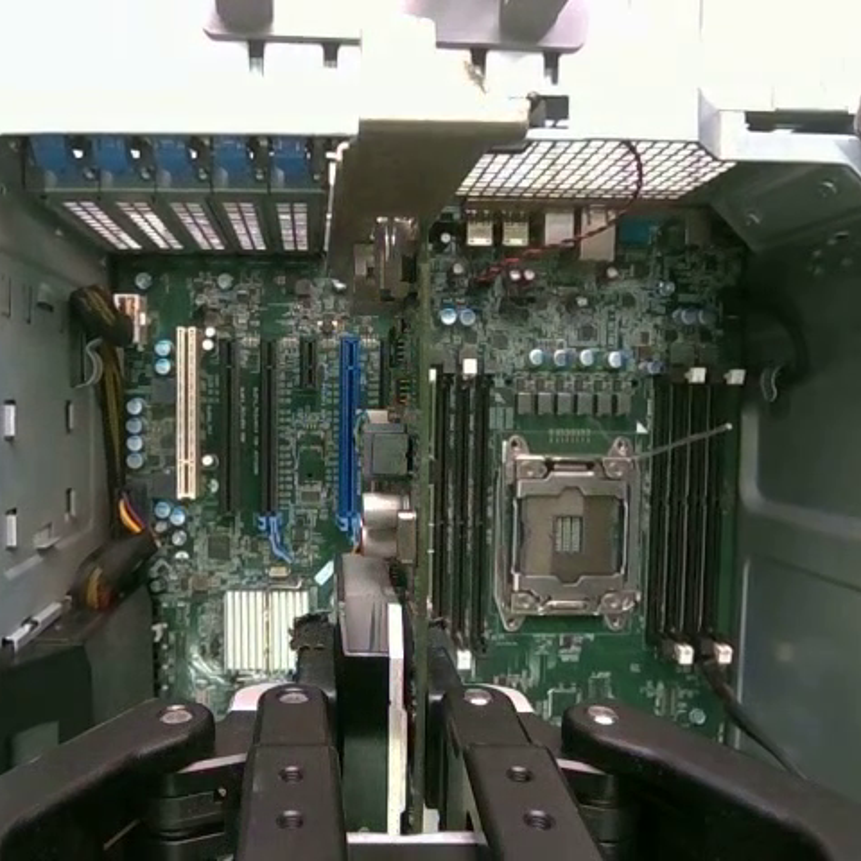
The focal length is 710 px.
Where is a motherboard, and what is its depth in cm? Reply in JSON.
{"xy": [569, 443], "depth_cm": 36.8}
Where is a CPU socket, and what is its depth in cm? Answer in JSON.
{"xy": [565, 510], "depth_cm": 36.7}
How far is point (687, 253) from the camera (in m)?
0.36
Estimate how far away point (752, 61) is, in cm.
38.1
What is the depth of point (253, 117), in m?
0.21
